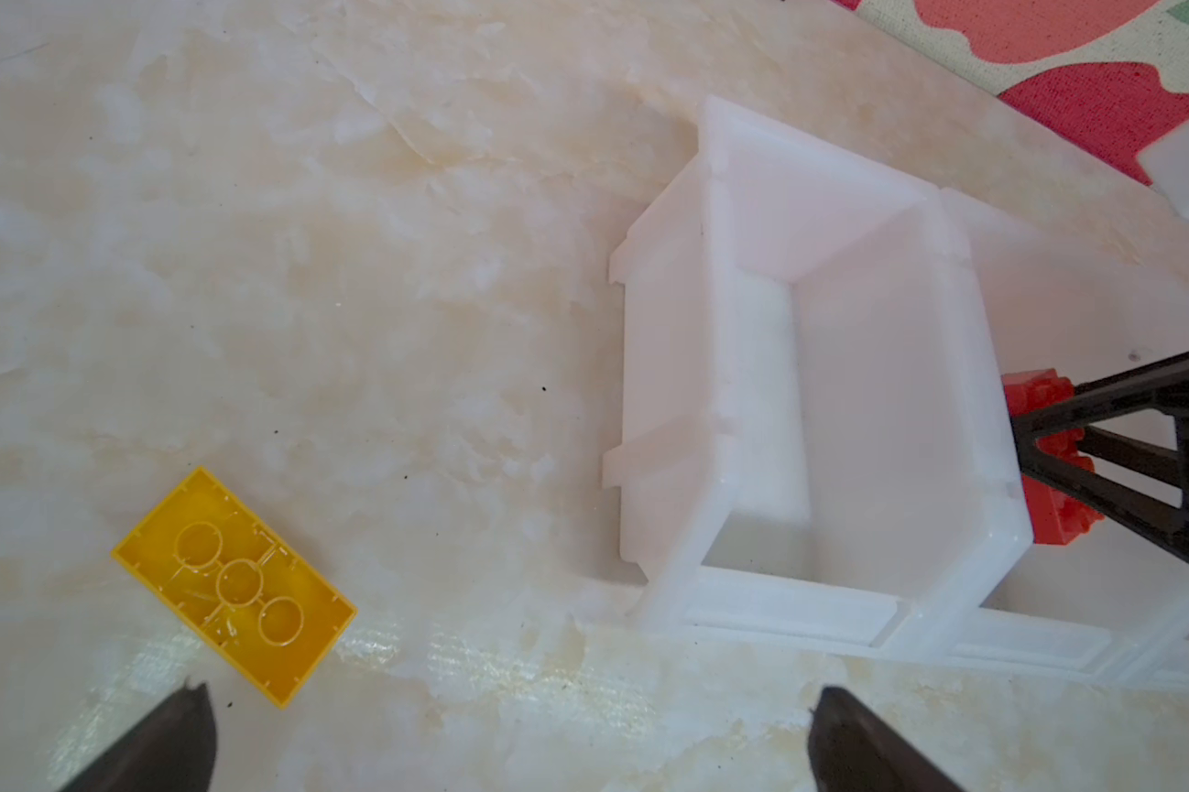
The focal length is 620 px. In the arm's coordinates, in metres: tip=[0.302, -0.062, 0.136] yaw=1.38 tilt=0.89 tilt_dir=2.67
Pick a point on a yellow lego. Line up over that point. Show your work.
Yellow lego: pixel (221, 569)
Where the gripper would land: (381, 672)
Error right in the image ≈ -0.051 m
Error up in the image ≈ 0.029 m
Image right, in the arm's axes = (cos(yaw), sin(yaw)) = (cos(1.38), sin(1.38)) = (0.190, 0.982)
Image up, in the arm's axes = (-sin(yaw), cos(yaw)) = (-0.982, 0.190)
Move = error right × image right + error up × image up = -0.051 × (0.190, 0.982) + 0.029 × (-0.982, 0.190) = (-0.038, -0.045) m
Target = tip + move = (0.302, -0.062) + (-0.038, -0.045) = (0.264, -0.107) m
Length of the move = √((-0.038)² + (-0.045)²) = 0.059 m
Lined up before moving (within 0.02 m)? 0.059 ≥ 0.02, so no
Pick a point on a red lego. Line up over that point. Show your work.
Red lego: pixel (1063, 516)
Where the gripper would land: (381, 672)
Error right in the image ≈ 0.265 m
Error up in the image ≈ 0.050 m
Image right, in the arm's axes = (cos(yaw), sin(yaw)) = (cos(1.38), sin(1.38)) = (0.190, 0.982)
Image up, in the arm's axes = (-sin(yaw), cos(yaw)) = (-0.982, 0.190)
Move = error right × image right + error up × image up = 0.265 × (0.190, 0.982) + 0.050 × (-0.982, 0.190) = (0.001, 0.270) m
Target = tip + move = (0.302, -0.062) + (0.001, 0.270) = (0.303, 0.208) m
Length of the move = √(0.001² + 0.270²) = 0.270 m
Lined up before moving (within 0.02 m)? 0.270 ≥ 0.02, so no
